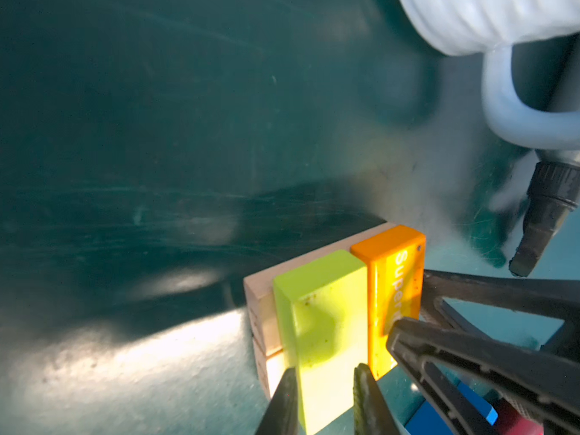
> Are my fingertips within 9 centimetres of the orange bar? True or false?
True.
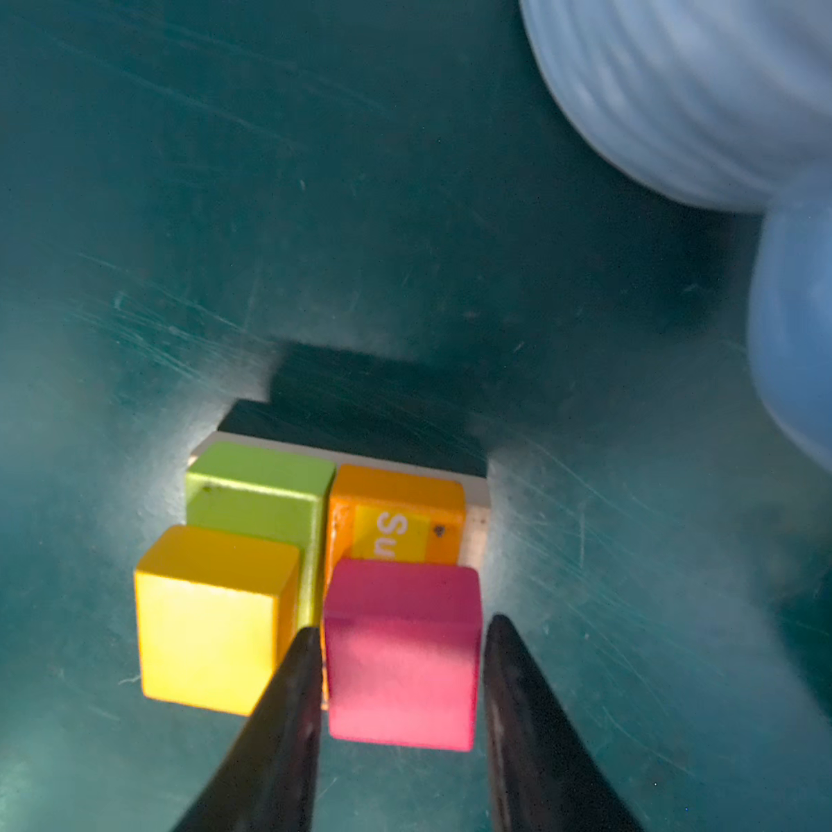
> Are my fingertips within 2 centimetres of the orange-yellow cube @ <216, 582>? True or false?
False.
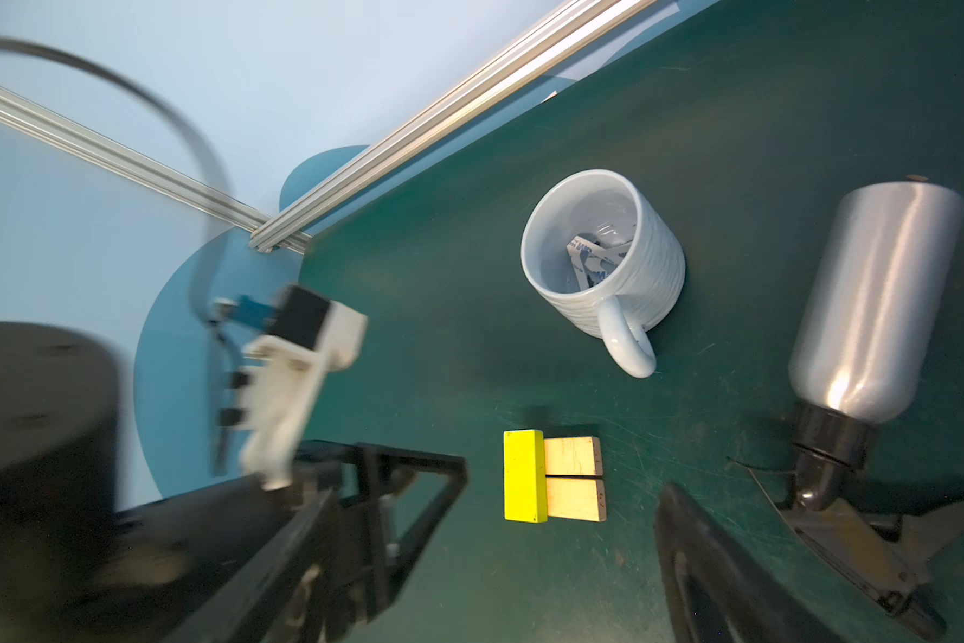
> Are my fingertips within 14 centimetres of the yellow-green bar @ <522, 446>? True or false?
False.
